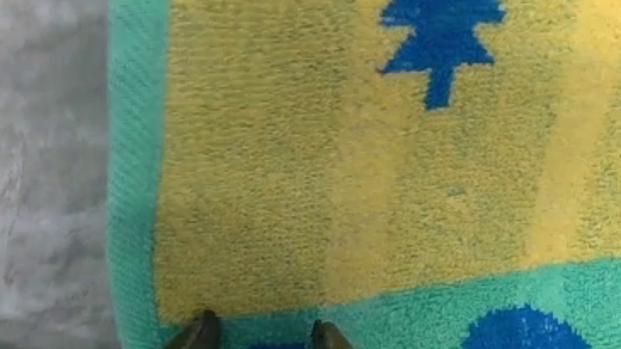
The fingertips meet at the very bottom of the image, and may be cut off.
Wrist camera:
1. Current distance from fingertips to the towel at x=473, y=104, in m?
0.067 m
